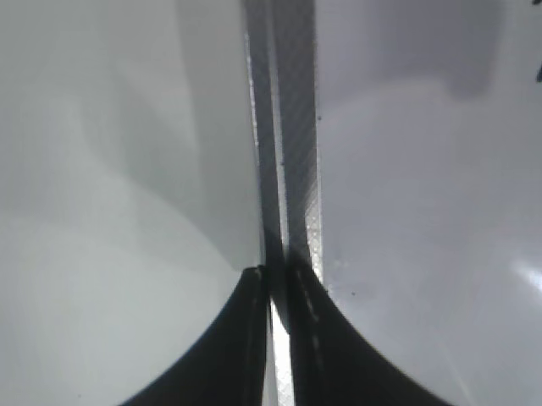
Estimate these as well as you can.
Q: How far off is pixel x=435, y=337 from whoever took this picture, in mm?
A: 138
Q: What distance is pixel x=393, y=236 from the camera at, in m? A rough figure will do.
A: 0.12
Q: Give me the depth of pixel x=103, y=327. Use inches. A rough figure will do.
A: 5
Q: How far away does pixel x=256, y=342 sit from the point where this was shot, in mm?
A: 81
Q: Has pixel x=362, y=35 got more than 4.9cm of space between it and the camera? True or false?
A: True.
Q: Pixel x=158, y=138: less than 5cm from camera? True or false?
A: False.
